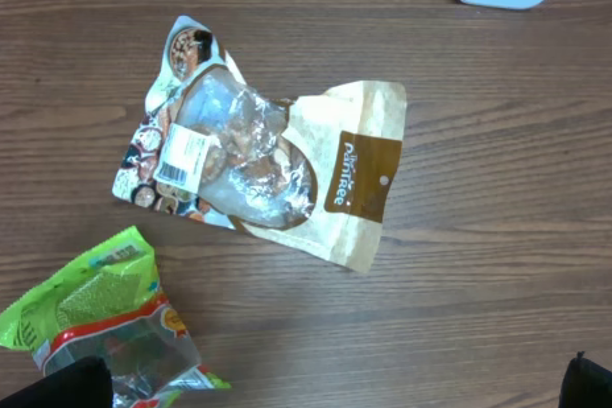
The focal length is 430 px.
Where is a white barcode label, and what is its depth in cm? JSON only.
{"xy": [180, 159], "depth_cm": 34.0}
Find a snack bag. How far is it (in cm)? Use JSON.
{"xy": [273, 169], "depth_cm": 35.5}
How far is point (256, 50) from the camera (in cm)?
38.6
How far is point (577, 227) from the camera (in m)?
0.425
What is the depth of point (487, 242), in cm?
41.0
